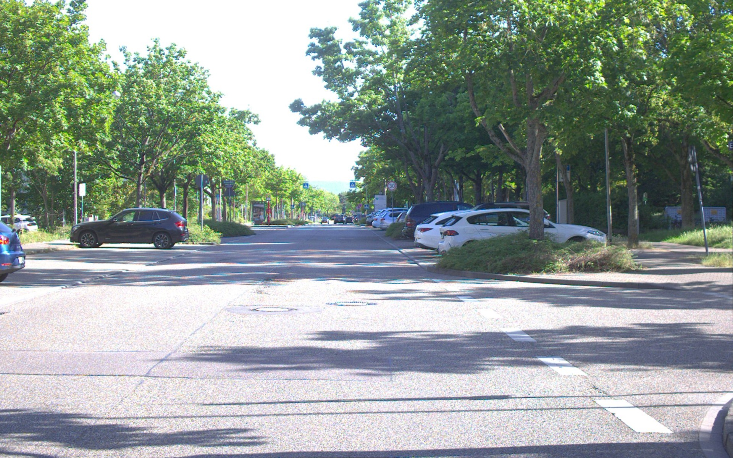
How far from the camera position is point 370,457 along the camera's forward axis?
796 cm

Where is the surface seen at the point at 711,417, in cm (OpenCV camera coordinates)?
(251, 139, 946)

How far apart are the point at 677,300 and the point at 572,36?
10612mm

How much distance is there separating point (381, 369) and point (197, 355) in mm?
2109

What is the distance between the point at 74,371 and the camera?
39.3 feet

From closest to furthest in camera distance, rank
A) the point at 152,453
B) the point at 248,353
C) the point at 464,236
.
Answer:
the point at 152,453 < the point at 248,353 < the point at 464,236

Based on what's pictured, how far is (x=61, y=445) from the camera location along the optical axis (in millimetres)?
8312

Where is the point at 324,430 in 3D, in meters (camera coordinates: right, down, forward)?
(-0.27, 1.39, 8.90)

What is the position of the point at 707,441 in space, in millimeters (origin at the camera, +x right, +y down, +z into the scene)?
(2221, 1397, 8457)

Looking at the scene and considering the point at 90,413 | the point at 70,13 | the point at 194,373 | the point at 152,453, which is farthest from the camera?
the point at 70,13

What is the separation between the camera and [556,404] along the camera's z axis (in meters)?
10.1

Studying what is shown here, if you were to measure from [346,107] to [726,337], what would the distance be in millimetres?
49660

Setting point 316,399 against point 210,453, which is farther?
point 316,399

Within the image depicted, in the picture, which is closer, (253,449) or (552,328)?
(253,449)

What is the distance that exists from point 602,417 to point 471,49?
20.7 metres

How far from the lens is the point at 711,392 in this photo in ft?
35.4

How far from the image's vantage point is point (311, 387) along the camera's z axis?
1110 centimetres

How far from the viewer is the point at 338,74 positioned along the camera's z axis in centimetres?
6459

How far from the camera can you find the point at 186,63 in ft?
253

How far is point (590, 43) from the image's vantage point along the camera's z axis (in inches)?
1098

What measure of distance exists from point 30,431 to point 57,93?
119ft

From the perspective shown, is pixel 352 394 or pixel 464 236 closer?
pixel 352 394

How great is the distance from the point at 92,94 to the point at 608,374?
35.3 metres
